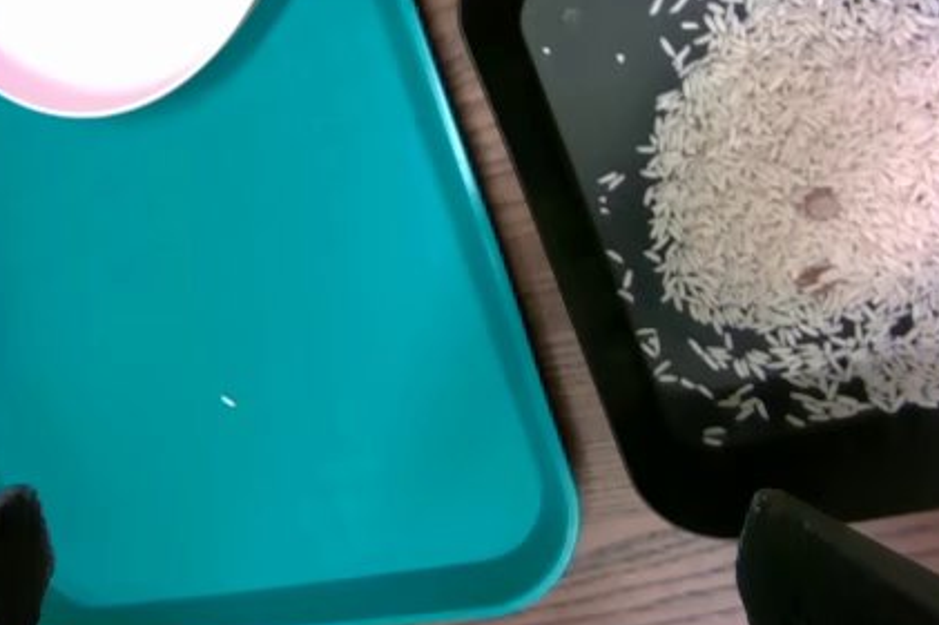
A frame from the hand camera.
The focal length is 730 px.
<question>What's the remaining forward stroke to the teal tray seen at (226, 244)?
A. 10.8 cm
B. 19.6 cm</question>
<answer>B</answer>
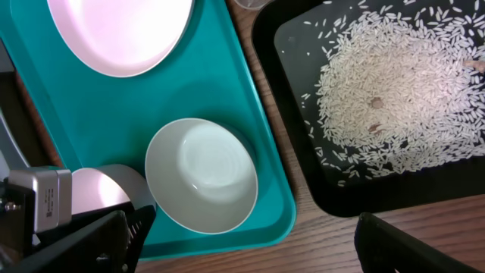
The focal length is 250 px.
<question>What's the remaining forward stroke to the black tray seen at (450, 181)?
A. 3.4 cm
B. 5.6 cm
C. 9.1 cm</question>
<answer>C</answer>
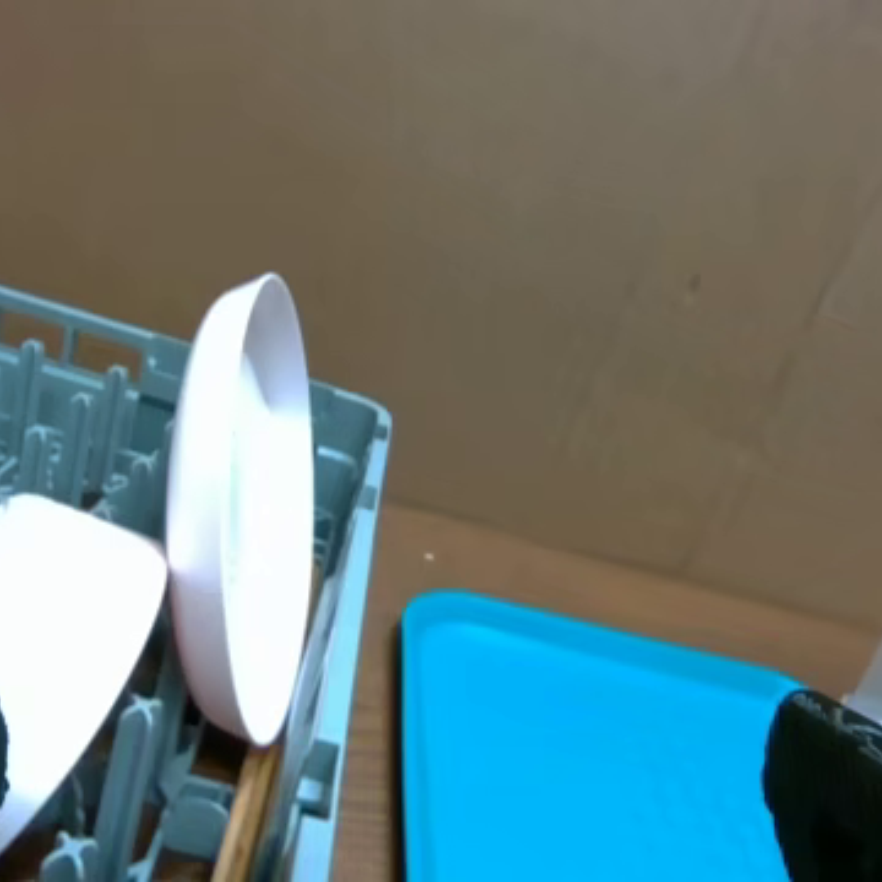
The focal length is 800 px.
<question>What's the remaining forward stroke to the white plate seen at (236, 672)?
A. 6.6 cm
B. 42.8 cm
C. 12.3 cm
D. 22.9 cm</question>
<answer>C</answer>
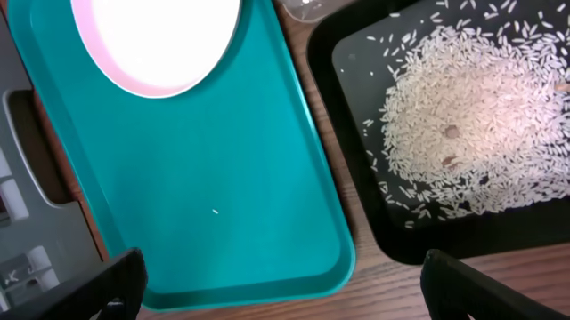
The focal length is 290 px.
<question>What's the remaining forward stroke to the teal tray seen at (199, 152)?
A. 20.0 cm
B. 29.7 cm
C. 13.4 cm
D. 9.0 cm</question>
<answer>A</answer>
